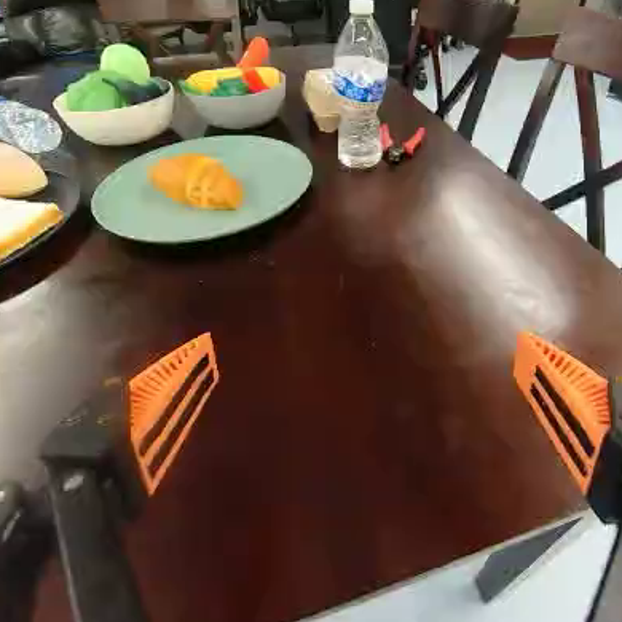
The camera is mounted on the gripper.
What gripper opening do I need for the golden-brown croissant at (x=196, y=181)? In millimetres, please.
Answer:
60 millimetres.
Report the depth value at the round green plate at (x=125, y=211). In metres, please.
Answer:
0.434 metres.
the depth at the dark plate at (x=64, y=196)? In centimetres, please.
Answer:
46.1 centimetres.
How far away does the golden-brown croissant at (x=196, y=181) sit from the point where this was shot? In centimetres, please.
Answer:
42.7 centimetres.
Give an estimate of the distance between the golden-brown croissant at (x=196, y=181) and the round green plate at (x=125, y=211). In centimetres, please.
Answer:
9.2 centimetres.
